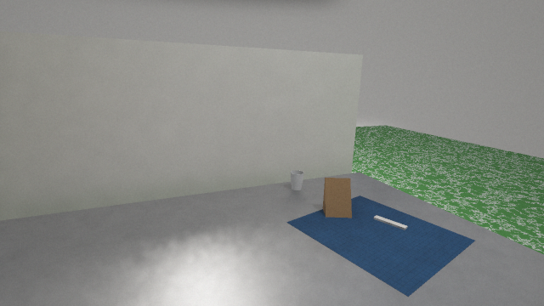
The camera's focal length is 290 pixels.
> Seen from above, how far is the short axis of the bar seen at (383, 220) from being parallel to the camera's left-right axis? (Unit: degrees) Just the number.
46
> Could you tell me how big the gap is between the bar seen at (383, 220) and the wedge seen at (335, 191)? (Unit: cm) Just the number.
7
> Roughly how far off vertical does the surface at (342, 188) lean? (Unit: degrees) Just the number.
30
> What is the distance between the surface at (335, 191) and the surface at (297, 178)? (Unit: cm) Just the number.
21
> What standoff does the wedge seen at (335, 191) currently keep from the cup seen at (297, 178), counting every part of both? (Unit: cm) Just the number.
17
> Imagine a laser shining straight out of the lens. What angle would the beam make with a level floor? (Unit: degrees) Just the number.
15
